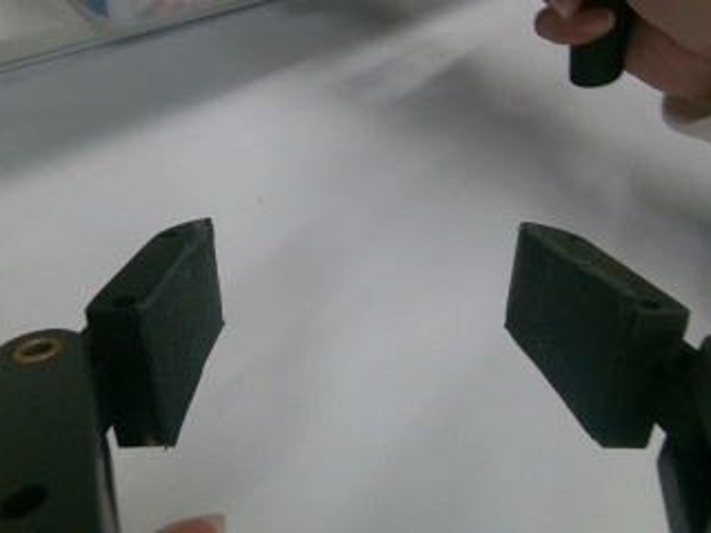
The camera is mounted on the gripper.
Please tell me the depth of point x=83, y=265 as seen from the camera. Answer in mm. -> About 152 millimeters
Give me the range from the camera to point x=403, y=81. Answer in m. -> About 0.254 meters
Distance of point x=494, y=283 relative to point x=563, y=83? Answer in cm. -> About 17.4 centimeters
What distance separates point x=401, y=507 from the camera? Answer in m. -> About 0.150 meters
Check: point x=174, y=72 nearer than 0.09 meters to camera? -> No
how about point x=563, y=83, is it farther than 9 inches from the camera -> Yes
